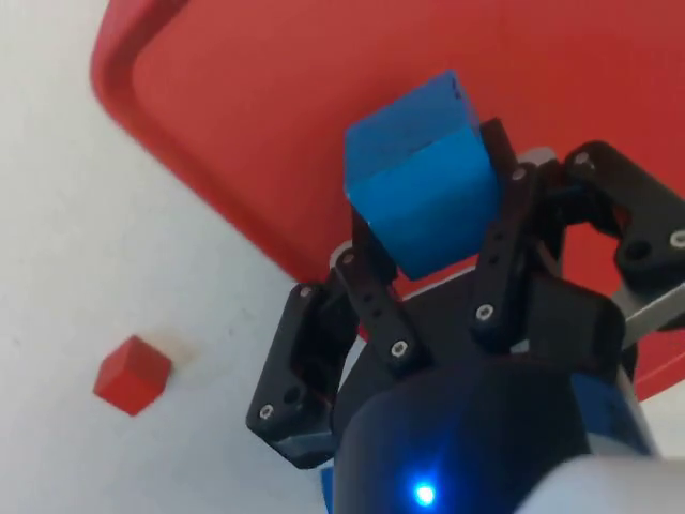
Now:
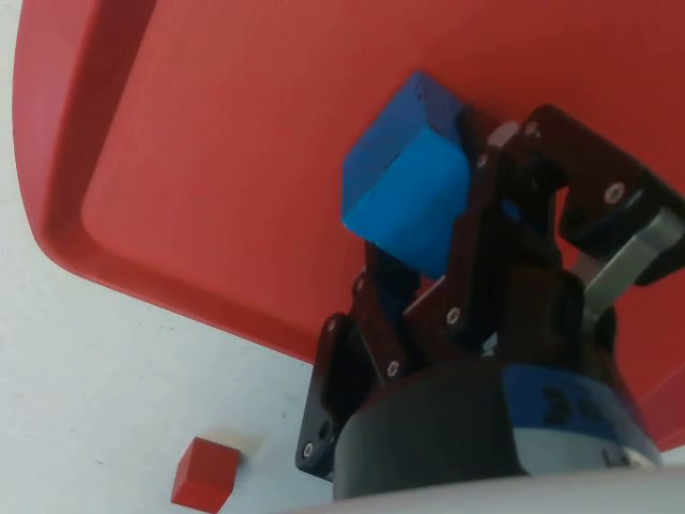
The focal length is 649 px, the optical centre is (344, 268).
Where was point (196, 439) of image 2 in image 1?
[134, 337]
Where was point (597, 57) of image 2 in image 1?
[618, 74]
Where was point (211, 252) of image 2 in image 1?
[242, 143]
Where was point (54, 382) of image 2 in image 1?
[11, 236]
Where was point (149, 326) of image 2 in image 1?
[144, 202]
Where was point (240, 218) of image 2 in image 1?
[284, 118]
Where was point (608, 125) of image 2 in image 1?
[604, 134]
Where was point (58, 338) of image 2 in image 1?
[41, 188]
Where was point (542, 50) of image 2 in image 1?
[583, 54]
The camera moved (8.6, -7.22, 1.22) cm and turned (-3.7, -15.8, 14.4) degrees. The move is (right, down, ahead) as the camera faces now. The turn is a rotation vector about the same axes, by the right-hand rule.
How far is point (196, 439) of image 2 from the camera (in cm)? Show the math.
Same point in image 1: (134, 337)
Lens distortion: small
Corrected for the turn = (134, 337) rotated by (3.7, 15.8, -14.4) degrees = (336, 319)
Parallax in x = 336 - 196 = 140 px
Pixels from centre = 336 - 344 = -8 px
Depth = (focal length * move right - pixels from centre * move ahead) / parallax = (649 * 8.6 - (-8) * 1.22) / 140 = (5581.4 - (-9.76)) / 140 = 5591.16 / 140 = 39.9 cm
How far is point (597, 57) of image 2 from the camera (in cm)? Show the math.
Same point in image 1: (618, 74)
Lens distortion: small
Corrected for the turn = (618, 74) rotated by (3.7, 15.8, -14.4) degrees = (794, -110)
Parallax in x = 794 - 597 = 197 px
Pixels from centre = 794 - 344 = 450 px
Depth = (focal length * move right - pixels from centre * move ahead) / parallax = (649 * 8.6 - 450 * 1.22) / 197 = (5581.4 - 549) / 197 = 5032.4 / 197 = 25.5 cm
